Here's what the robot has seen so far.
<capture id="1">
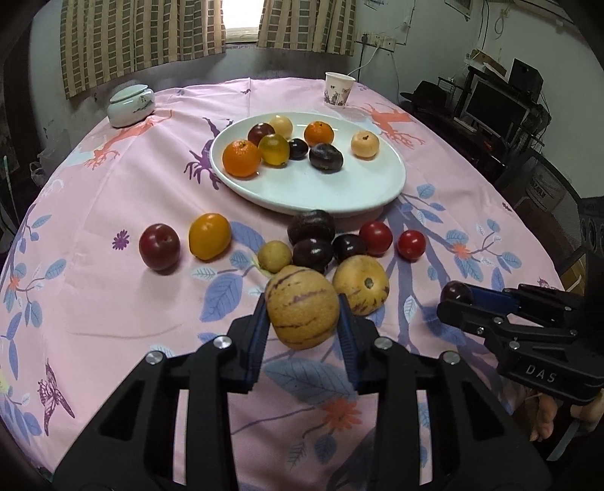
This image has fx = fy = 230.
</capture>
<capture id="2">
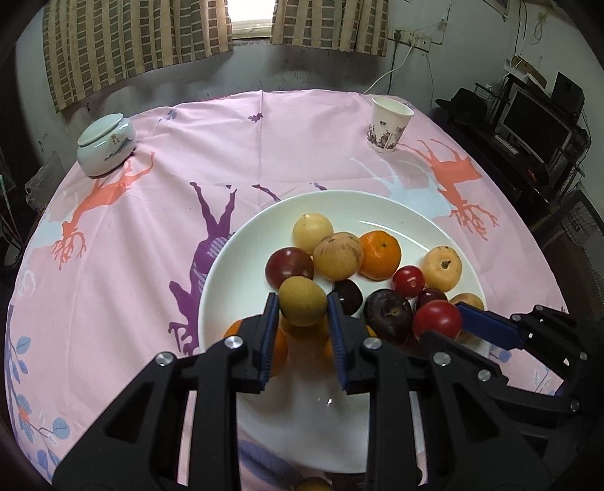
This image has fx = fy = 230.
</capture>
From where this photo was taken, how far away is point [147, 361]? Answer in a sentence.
I'd say 14.9 cm.
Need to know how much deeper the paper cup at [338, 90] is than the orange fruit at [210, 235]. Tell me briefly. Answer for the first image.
Estimated 26.7 cm.
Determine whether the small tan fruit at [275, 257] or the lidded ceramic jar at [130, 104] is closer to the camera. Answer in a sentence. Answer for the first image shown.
The nearer one is the small tan fruit.
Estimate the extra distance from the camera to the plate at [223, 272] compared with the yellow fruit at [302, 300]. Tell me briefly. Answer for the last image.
6.7 cm farther.
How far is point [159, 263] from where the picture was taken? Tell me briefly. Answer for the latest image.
20.2 cm.
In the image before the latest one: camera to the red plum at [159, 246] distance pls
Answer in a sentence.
The depth is 16.8 cm.
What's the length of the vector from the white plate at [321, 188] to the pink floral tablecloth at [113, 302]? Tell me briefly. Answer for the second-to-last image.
Somewhere around 25.6 cm.
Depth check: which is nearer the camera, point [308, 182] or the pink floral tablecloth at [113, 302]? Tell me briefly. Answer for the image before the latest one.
Closer: the pink floral tablecloth at [113, 302]
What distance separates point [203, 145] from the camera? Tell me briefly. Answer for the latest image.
Estimated at 34.1 cm.
